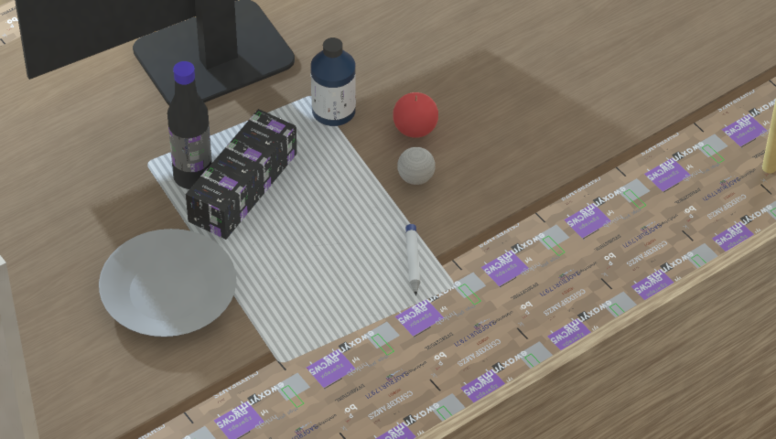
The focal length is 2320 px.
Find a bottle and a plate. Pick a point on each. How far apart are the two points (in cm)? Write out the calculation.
Bottle: at (333, 84), depth ≈ 350.3 cm
Plate: at (167, 283), depth ≈ 337.0 cm
Gap across the image ≈ 37.9 cm
Depth gap = 350.3 − 337.0 = 13.3 cm
Straight-line distance = √(gap across the image² + depth gap²) = √(37.9² + 13.3²) = 40.2 cm
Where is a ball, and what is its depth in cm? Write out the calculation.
Location: (415, 165)
Edge pixels: (403, 152), (429, 178)
Span in the image = √((429 − 403)² + (178 − 152)²) = 37 px
Real span ≈ 5.5 cm
Distance = focal length × real span / span in the image = 2320 × 5.5 / 37 = 344.9 cm
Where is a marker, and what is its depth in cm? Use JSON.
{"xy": [413, 257], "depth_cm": 338.8}
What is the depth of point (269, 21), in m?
3.705
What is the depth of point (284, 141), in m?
3.471
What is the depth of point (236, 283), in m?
3.375
